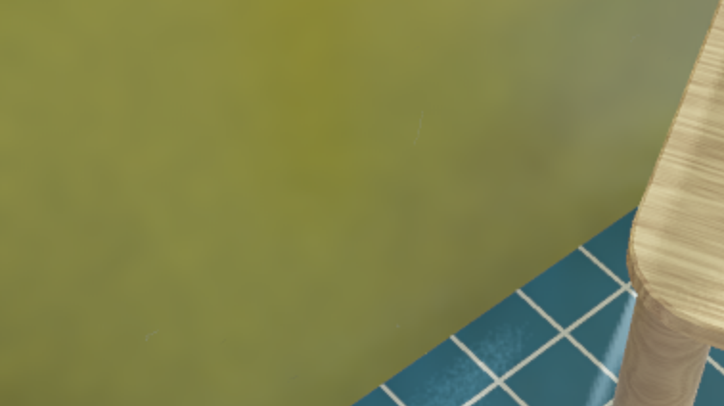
Input: Please tell me the depth of the spot at (x=631, y=249) as seen from the camera.
Options: 212mm | 356mm
Output: 356mm
Input: Give the depth of the spot at (x=25, y=125) relative to the camera.
Options: 137mm | 301mm | 63mm | 28mm
Output: 301mm
Input: I need to know: is the spot at (x=696, y=209) over 200mm from the camera?
Options: No | Yes
Output: Yes
